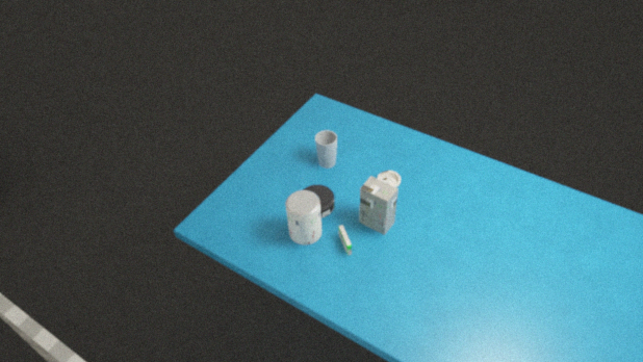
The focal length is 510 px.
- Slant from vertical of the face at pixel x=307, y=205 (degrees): 89 deg
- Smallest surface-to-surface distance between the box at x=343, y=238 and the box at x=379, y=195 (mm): 51 mm
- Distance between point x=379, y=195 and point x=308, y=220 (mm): 159 mm
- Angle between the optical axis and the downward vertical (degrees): 43 deg
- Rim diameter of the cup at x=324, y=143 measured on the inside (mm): 50 mm
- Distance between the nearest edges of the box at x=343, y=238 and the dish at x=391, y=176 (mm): 164 mm
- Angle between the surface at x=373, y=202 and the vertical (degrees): 0 deg
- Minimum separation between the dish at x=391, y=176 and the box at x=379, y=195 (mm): 71 mm
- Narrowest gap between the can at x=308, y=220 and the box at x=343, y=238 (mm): 40 mm
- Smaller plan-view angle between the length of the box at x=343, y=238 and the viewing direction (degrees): 15 deg
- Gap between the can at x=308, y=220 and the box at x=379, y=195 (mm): 90 mm
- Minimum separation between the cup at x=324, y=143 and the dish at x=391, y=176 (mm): 120 mm
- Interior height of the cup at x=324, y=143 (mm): 78 mm
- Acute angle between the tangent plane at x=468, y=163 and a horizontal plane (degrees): 0 deg
